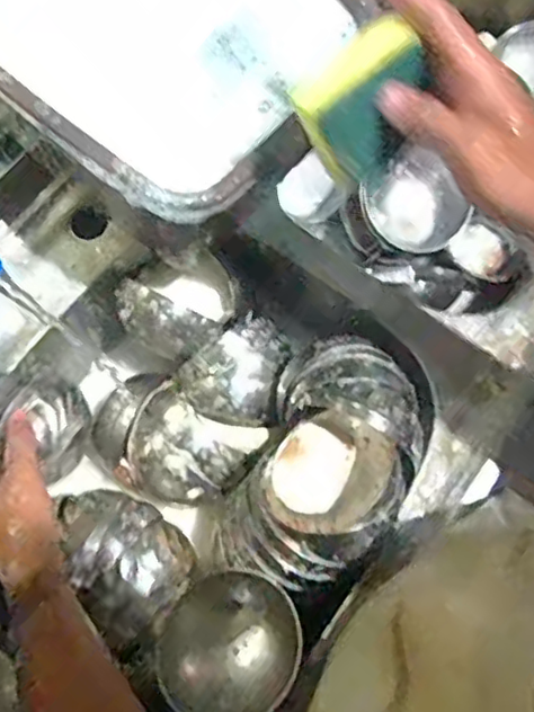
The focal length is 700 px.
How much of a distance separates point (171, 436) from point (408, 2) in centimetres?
41.3

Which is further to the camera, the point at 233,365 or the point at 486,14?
the point at 486,14

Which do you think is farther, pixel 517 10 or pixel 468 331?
pixel 517 10

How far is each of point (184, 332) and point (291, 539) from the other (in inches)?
7.82

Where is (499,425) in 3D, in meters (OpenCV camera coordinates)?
(0.199, 0.058, 0.614)

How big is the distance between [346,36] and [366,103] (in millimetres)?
160

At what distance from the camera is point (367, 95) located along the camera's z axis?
0.38 meters

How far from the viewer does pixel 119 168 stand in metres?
0.44

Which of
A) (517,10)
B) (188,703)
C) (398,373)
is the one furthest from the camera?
(517,10)

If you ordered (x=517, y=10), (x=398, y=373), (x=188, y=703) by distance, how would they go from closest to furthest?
(x=188, y=703) → (x=398, y=373) → (x=517, y=10)

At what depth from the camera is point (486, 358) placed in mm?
629

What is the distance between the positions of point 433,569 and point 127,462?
1.032 ft

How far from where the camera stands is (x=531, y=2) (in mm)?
758

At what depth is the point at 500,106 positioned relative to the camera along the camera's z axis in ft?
1.17

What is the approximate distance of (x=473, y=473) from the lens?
0.60 m

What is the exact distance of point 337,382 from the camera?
22.49 inches

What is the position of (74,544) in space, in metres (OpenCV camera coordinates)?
(-0.164, 0.159, 0.618)

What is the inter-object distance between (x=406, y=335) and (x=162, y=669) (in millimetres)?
334

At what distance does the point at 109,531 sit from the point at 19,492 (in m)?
0.10

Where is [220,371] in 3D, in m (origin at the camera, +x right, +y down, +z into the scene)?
(-0.043, 0.012, 0.642)

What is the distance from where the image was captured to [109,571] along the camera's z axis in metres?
0.62

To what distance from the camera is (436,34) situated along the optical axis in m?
0.36

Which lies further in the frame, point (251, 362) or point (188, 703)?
point (251, 362)
